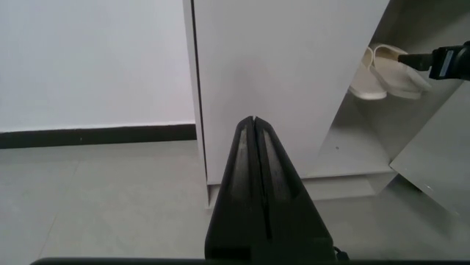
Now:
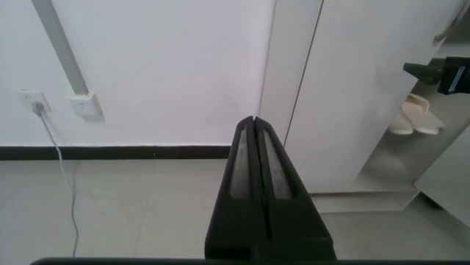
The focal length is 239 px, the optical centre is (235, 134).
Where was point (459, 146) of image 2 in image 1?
[445, 112]
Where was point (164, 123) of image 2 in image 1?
[78, 99]
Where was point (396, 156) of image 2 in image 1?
[372, 130]
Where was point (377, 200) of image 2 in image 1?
[349, 185]
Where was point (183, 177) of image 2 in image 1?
[113, 166]
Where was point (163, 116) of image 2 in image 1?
[74, 91]
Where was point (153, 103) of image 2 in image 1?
[55, 73]
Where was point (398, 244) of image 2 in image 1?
[371, 237]
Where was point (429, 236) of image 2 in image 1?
[411, 226]
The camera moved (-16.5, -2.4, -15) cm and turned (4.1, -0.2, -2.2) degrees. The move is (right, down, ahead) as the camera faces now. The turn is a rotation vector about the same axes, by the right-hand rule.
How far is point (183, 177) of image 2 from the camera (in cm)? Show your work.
Match in image 1: (113, 166)
Lens distortion: small
Without the rotation = (113, 166) rotated by (-4.1, 0.2, 2.2) degrees = (111, 179)
Shift in x = 111 − 183 = -72 px
Pixels from centre = 111 − 235 = -124 px
Depth = (focal length × move right − pixels from centre × move ahead) ÷ shift = (239 × (-16.5) − (-124) × (-15)) ÷ (-72) = (-3943.5 − 1860) ÷ (-72) = -5803.5 ÷ (-72) = 80.6 cm
